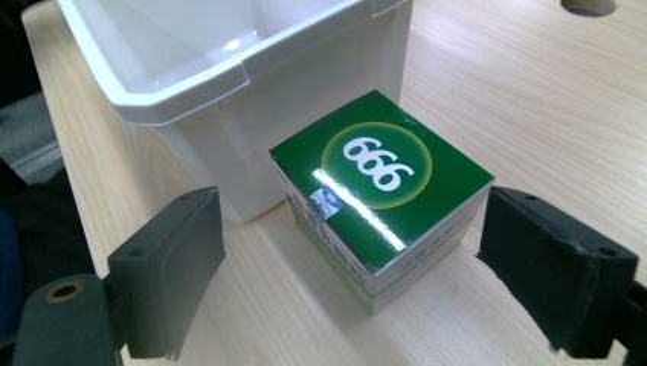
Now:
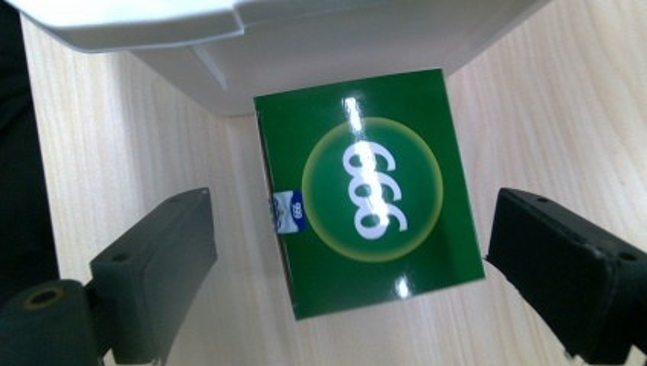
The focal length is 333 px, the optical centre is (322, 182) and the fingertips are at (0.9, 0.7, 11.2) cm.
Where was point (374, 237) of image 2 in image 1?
[395, 187]
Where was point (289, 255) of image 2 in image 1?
[340, 228]
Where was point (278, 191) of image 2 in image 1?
[312, 193]
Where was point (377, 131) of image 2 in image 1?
[360, 131]
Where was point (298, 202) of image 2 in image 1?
[328, 192]
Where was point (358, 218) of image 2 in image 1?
[376, 181]
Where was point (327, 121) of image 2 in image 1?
[324, 138]
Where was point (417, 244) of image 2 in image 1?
[427, 181]
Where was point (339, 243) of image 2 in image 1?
[371, 202]
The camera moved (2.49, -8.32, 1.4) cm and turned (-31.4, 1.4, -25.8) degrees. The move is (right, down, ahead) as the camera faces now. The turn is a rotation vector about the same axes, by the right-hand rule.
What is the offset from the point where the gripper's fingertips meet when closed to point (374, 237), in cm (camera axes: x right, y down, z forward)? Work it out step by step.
Match in image 1: (395, 187)
Lens distortion: small
With the camera's turn undone = (395, 187) rotated by (31.4, -1.4, 25.8) degrees = (429, 30)
Disparity in y = 30 - 237 = -207 px
Pixels from centre = 30 - 182 = -152 px
Depth = (focal length * move down - pixels from centre * move ahead) / disparity = (333 * (-8.32) - (-152) * 1.4) / (-207) = (-2770.56 - (-212.8)) / (-207) = -2557.76 / (-207) = 12.4 cm
Right of the camera = (x - centre x) * depth / focal length = (374 - 322) * 12.4 / 333 = 1.9 cm
Down from the camera = (y - centre y) * depth / focal length = (237 - 182) * 12.4 / 333 = 2.0 cm
From the fingertips = (right, down, depth) - fingertips = (1.9, 2.0, 12.4) - (0.9, 0.7, 11.2) = (1.0, 1.3, 1.2) cm
Would closing now pinch that exact spot? maybe
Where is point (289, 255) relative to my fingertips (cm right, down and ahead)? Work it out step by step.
Match in image 1: (340, 228)
Lens distortion: small
With the camera's turn undone = (340, 228) rotated by (31.4, -1.4, 25.8) degrees = (353, 46)
Disparity in y = 46 - 255 = -209 px
Pixels from centre = 46 - 182 = -136 px
Depth = (focal length * move down - pixels from centre * move ahead) / disparity = (333 * (-8.32) - (-136) * 1.4) / (-209) = (-2770.56 - (-190.4)) / (-209) = -2580.16 / (-209) = 12.3 cm
Right of the camera = (x - centre x) * depth / focal length = (289 - 322) * 12.3 / 333 = -1.2 cm
Down from the camera = (y - centre y) * depth / focal length = (255 - 182) * 12.3 / 333 = 2.7 cm
From the fingertips = (right, down, depth) - fingertips = (-1.2, 2.7, 12.3) - (0.9, 0.7, 11.2) = (-2.1, 2.0, 1.1) cm
Would closing now pinch that exact spot? no
